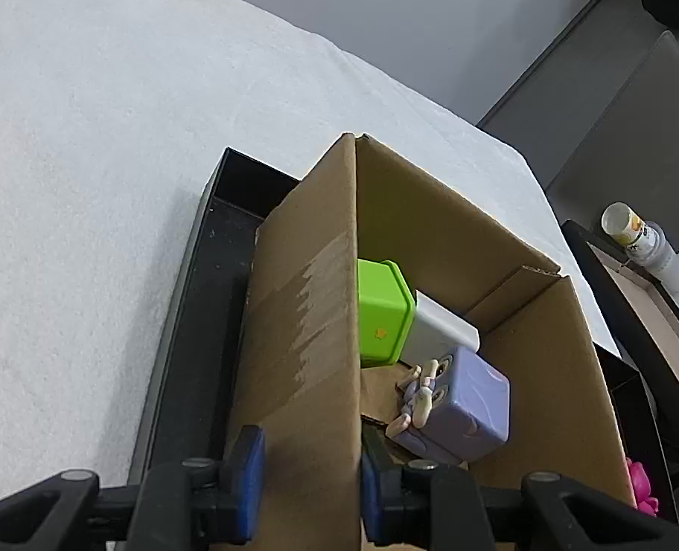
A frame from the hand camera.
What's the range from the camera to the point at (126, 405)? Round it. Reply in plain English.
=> Roughly 21 cm.
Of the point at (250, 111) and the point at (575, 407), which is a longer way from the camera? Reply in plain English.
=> The point at (250, 111) is further away.
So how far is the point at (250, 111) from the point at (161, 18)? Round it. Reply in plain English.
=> Straight line: 14 cm.
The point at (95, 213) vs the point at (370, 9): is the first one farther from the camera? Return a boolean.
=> false
